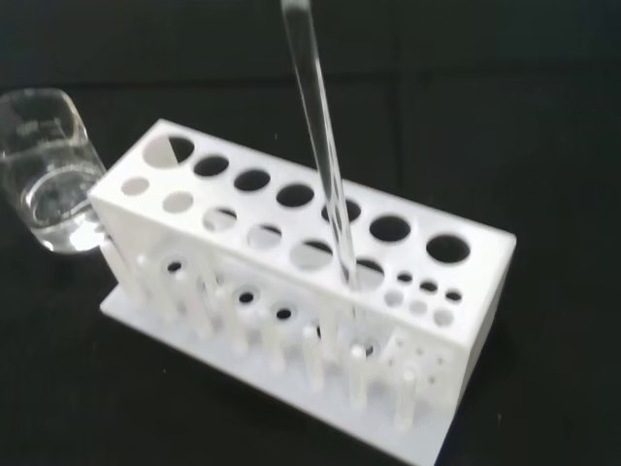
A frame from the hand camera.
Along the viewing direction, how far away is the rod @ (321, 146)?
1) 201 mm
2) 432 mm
1)
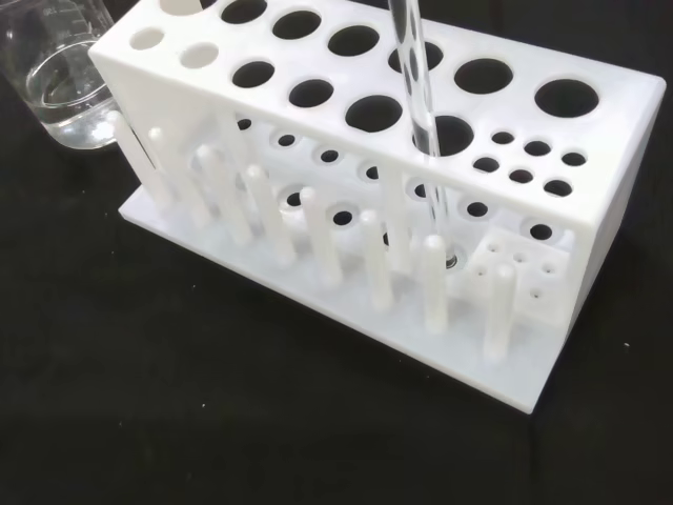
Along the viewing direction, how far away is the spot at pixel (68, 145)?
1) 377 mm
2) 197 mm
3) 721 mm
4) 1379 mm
1)
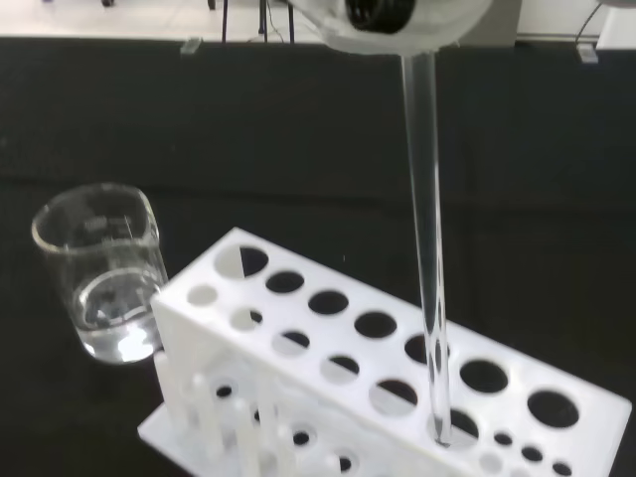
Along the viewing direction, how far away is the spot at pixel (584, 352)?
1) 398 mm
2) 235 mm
1)
